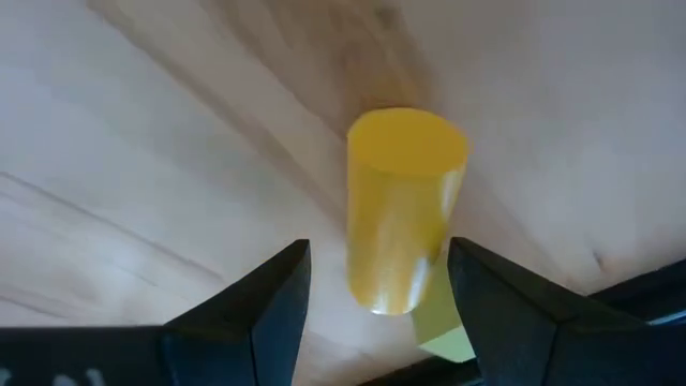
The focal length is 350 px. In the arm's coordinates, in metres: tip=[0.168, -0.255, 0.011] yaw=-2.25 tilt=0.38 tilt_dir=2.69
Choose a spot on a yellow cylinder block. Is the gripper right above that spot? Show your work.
Yellow cylinder block: at (402, 214)
Spot straight below the gripper: (380, 256)
Gap right in the picture ~ 0.001 m
Gap up in the picture ~ 0.027 m
Picture right, in the arm's axes = (cos(yaw), sin(yaw)) = (cos(-2.25), sin(-2.25)) = (-0.628, -0.778)
Picture up, in the arm's axes = (-sin(yaw), cos(yaw)) = (0.778, -0.628)
Move = gap right * picture right + gap up * picture up = 0.001 * (-0.628, -0.778) + 0.027 * (0.778, -0.628) = (0.020, -0.018) m
Goal = tip + move = (0.168, -0.255) + (0.020, -0.018) = (0.188, -0.273) m
Distance to move = sqrt(0.020**2 + (-0.018)**2) = 0.027 m
Lined up (within 0.02 m)? 0.027 >= 0.02, so no
